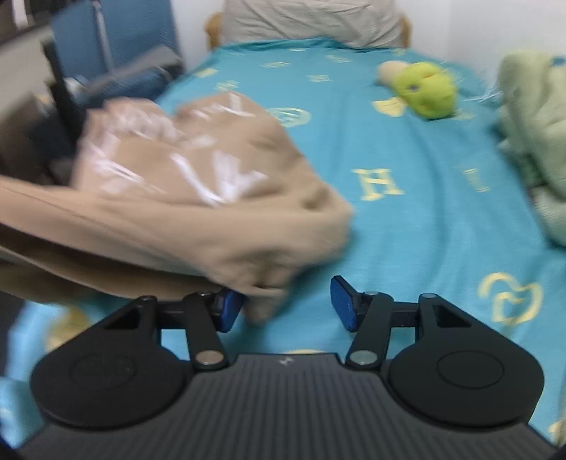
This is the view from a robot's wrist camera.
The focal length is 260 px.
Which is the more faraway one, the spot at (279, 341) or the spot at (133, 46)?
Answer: the spot at (133, 46)
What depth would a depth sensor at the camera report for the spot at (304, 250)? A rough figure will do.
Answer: about 14 centimeters
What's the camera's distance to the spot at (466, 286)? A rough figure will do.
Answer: about 17 centimeters
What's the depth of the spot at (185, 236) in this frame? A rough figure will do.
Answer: about 11 centimeters
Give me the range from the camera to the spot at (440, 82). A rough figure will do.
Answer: about 37 centimeters
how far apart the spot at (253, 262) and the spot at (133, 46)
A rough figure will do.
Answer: about 133 centimeters
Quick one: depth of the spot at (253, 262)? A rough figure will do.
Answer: about 12 centimeters
